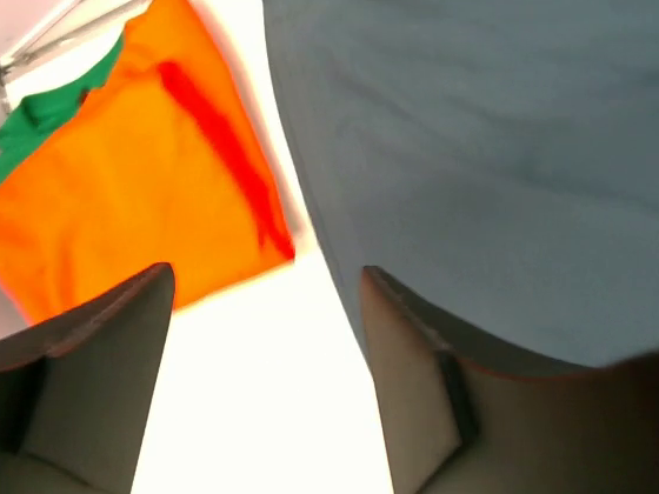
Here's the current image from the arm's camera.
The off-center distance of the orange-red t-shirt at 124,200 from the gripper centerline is 4.5 in to the left.
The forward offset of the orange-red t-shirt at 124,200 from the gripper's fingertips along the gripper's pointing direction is 5.7 in.
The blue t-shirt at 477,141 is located 8.8 in from the end effector's fingertips.
